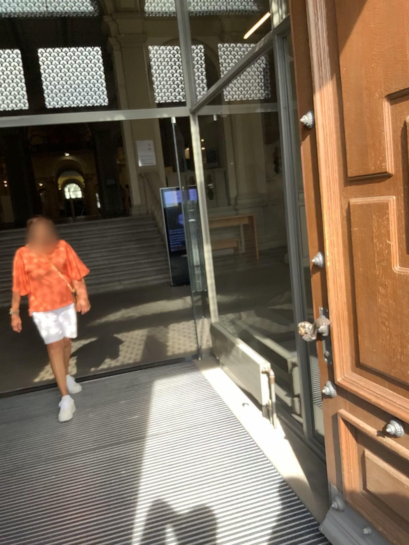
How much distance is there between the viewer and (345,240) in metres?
1.58

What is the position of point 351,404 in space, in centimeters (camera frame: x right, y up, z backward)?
(54, -51, -168)

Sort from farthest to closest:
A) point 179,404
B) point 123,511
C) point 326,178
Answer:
point 179,404
point 123,511
point 326,178

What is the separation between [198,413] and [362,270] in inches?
84.5

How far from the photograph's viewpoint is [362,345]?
1580 mm

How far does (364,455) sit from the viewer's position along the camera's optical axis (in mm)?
1659

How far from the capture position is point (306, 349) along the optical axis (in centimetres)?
269

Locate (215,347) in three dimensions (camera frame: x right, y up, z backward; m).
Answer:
(0.12, -0.82, -4.67)

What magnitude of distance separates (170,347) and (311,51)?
3.66 m

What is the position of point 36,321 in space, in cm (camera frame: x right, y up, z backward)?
(-129, -43, -354)

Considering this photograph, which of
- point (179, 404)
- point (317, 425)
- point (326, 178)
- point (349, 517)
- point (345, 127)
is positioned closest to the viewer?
point (345, 127)

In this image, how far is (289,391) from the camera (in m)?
3.27

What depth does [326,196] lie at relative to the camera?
1642 millimetres

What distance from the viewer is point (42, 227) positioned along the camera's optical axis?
3.49 meters

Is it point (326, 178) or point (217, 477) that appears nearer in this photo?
point (326, 178)

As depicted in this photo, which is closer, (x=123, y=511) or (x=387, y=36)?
(x=387, y=36)

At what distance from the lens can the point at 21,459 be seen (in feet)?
9.55

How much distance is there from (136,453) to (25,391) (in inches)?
66.2

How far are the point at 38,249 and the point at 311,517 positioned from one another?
8.54ft

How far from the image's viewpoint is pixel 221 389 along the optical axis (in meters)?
3.60

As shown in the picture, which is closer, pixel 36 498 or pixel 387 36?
pixel 387 36

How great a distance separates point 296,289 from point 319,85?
3.64 feet

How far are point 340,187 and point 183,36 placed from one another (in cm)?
313
